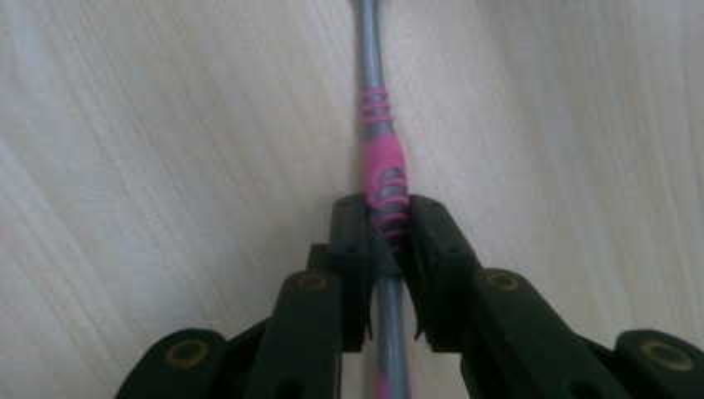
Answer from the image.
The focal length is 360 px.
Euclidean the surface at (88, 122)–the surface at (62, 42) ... 0.021m.
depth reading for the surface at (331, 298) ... 0.064m.
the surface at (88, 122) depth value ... 0.100m.
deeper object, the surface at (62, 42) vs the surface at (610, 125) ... The surface at (610, 125).
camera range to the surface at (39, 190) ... 0.102m.
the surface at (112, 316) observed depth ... 0.111m.
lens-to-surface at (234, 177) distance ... 0.107m.
